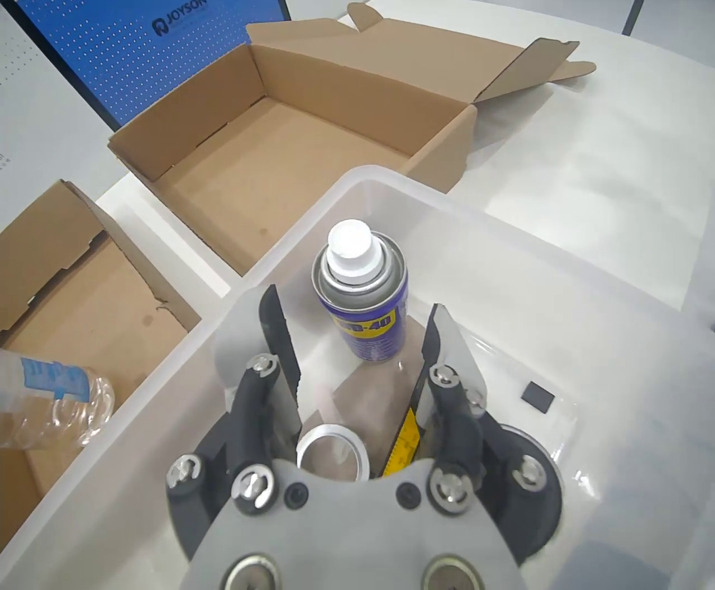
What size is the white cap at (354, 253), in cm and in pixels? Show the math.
Physical size ~ 2.5 cm
Edge pixels: (354, 219), (354, 284)
Size in pixels = 284 - 219 = 65 px
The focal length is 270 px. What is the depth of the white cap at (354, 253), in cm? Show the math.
Distance = focal length * physical size / size in pixels = 270 * 2.5 / 65 = 10.4 cm
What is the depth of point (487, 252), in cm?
13.2
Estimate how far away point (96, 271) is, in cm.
28.3
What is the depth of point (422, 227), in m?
0.147
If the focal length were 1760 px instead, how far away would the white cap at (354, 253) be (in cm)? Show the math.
Distance = focal length * physical size / size in pixels = 1760 * 2.5 / 65 = 67.7 cm
